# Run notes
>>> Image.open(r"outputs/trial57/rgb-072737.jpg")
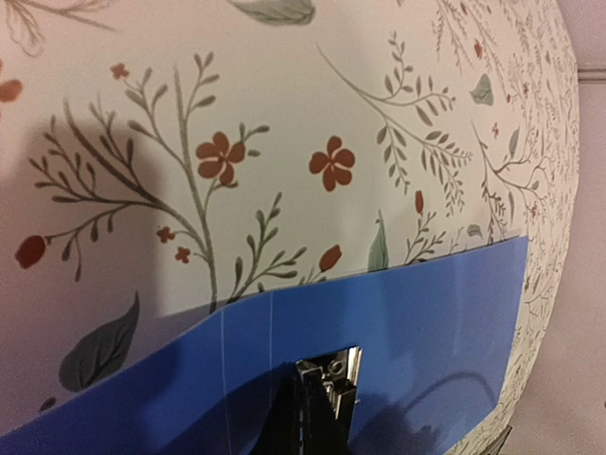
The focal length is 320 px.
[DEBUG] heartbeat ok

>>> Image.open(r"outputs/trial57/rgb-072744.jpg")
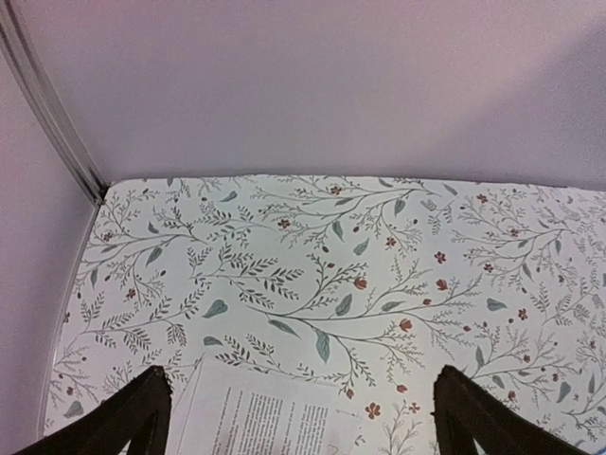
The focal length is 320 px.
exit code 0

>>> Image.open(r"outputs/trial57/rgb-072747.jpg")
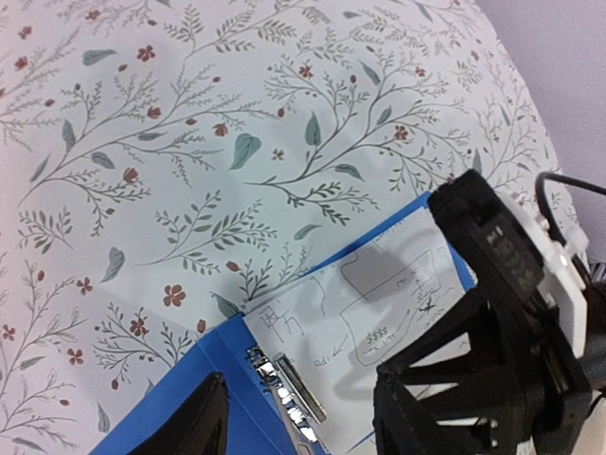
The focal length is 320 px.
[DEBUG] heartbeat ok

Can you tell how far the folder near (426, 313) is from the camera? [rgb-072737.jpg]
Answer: ~13.8 centimetres
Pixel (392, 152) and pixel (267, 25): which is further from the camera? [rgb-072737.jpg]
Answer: Pixel (392, 152)
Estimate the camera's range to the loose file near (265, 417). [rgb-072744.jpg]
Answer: ~29.0 centimetres
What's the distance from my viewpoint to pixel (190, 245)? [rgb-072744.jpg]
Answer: ~40.8 centimetres
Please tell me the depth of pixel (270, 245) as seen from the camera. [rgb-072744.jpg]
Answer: ~40.9 centimetres
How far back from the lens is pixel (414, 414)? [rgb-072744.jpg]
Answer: ~28.8 centimetres
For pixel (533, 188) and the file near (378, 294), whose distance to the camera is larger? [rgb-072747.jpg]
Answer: Pixel (533, 188)
